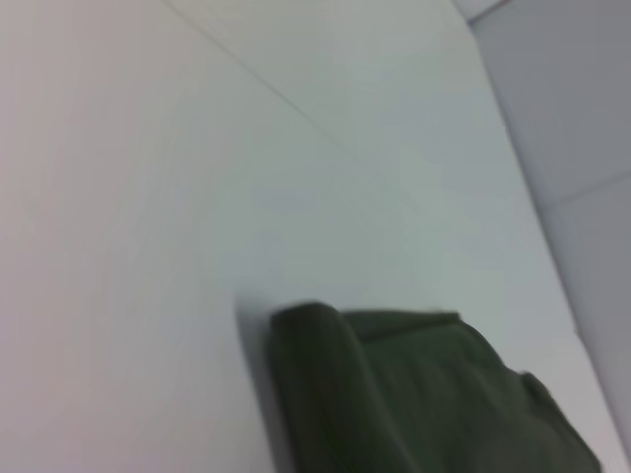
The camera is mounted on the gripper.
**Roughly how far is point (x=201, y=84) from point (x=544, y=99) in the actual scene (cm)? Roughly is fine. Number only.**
80

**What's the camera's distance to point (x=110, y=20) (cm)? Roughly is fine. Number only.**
26

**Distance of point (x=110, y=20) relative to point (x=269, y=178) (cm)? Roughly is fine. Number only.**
11

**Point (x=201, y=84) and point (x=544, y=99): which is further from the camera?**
point (x=544, y=99)

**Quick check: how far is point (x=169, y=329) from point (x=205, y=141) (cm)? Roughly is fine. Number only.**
10

